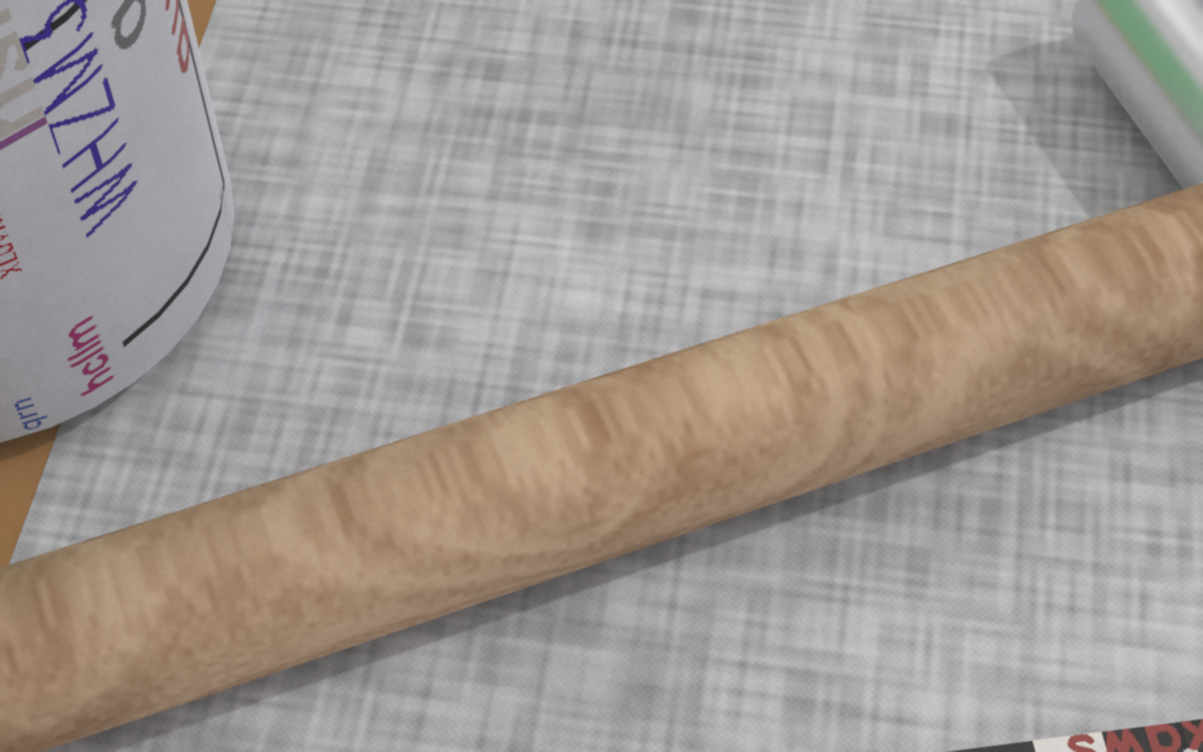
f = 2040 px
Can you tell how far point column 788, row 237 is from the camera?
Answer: 0.328 metres
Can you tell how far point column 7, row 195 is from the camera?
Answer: 0.263 metres
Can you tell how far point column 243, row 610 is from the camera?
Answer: 0.265 metres
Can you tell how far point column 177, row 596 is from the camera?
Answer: 0.263 metres
